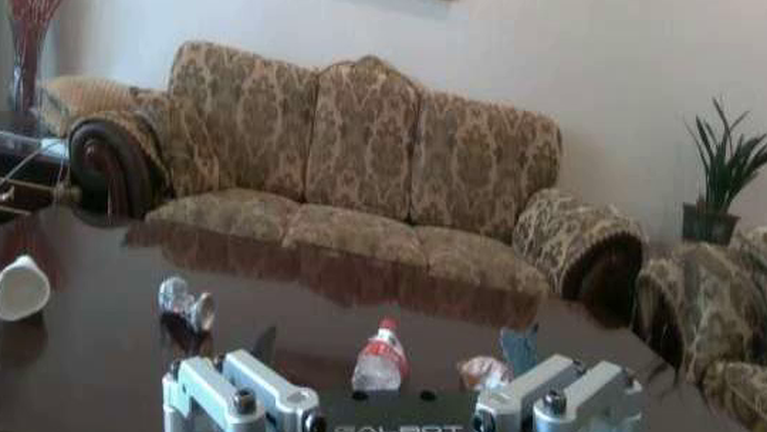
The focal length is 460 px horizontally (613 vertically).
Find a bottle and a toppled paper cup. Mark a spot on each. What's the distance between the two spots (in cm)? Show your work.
Bottle: at (381, 367), depth ≈ 76.9 cm
Toppled paper cup: at (22, 286), depth ≈ 78.3 cm
Gap across the image ≈ 62.2 cm
Depth gap = 78.3 - 76.9 = 1.4 cm
Distance = sqrt(gap across the image^2 + depth gap^2) = sqrt(62.2^2 + 1.4^2) = 62.2 cm
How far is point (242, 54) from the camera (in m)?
2.408
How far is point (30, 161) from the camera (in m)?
1.852
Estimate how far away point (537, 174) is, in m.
2.385
